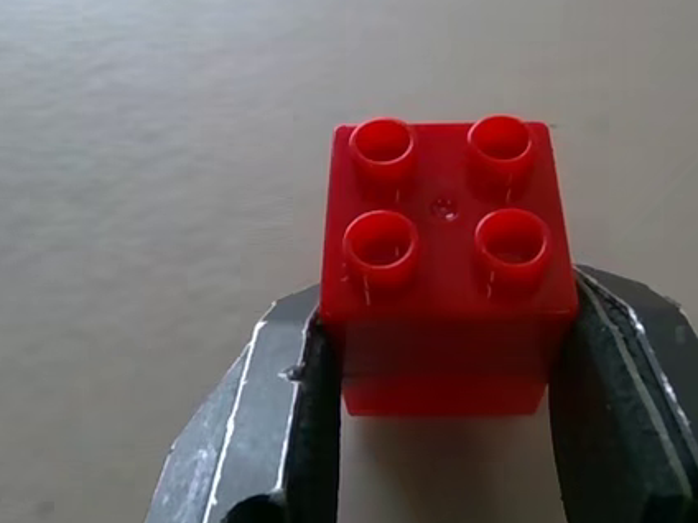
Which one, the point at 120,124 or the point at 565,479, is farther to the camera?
the point at 120,124

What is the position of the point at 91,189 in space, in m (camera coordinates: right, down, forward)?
(-0.053, -0.015, 0.137)

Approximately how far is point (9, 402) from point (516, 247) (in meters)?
0.09

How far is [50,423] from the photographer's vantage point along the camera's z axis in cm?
10.9

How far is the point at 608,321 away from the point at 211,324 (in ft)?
0.23

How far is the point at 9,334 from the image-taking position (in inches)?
4.68

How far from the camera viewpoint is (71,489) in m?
0.10

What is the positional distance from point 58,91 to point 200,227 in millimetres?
58

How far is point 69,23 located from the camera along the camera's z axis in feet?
0.56

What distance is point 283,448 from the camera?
0.206 feet

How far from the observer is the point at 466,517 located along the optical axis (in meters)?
0.09

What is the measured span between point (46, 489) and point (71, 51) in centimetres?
10.8

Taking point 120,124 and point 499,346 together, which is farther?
point 120,124

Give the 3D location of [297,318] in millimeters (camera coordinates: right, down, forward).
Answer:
(-6, 7, 82)

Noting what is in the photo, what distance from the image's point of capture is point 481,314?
3.03 inches

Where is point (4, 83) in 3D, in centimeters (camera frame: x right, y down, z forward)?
(-8.2, -4.3, 15.8)

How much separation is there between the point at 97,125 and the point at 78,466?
0.08 metres

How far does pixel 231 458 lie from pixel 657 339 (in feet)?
0.15

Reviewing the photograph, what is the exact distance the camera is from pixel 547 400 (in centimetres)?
10.0

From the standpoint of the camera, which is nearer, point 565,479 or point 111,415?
point 565,479

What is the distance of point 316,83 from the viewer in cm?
15.0

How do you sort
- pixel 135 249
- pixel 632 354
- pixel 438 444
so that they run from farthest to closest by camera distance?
pixel 135 249 > pixel 438 444 > pixel 632 354

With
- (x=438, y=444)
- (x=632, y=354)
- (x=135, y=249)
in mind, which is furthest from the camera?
(x=135, y=249)
